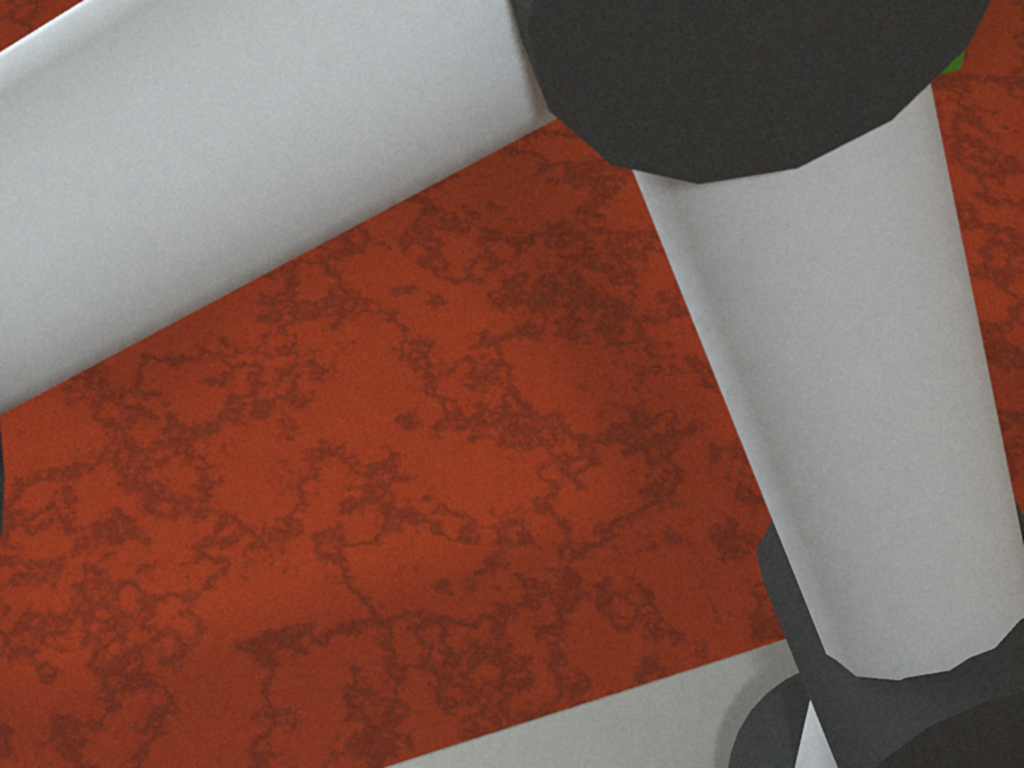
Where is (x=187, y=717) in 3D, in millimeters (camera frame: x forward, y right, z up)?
(1495, -262, -269)

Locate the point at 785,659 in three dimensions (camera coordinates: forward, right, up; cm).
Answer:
(79.4, 11.7, -11.8)

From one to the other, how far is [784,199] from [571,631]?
3.839 feet

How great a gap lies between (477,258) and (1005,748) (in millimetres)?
1278

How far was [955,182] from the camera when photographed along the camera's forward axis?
1.909 metres

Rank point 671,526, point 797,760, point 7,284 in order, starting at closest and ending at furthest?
point 7,284
point 797,760
point 671,526

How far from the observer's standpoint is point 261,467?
1.664 metres

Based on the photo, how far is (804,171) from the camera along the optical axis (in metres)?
0.398

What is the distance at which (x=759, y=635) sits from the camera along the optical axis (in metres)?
1.546

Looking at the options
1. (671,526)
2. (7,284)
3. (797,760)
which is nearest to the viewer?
(7,284)

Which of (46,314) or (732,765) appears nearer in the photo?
(46,314)

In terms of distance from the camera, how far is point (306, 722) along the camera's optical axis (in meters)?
1.492

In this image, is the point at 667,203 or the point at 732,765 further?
the point at 732,765

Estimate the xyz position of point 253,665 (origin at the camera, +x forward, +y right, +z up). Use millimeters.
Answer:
(1527, -213, -232)

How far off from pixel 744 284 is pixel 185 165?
0.134 m

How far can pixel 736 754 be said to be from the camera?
0.726m

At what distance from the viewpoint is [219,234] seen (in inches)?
15.39

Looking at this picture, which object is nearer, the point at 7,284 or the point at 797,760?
the point at 7,284

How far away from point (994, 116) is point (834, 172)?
1.654m

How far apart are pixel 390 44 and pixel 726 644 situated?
1228 millimetres

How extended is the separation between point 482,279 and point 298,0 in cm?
145.4

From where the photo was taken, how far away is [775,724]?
0.733m

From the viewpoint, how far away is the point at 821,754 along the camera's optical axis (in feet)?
2.200
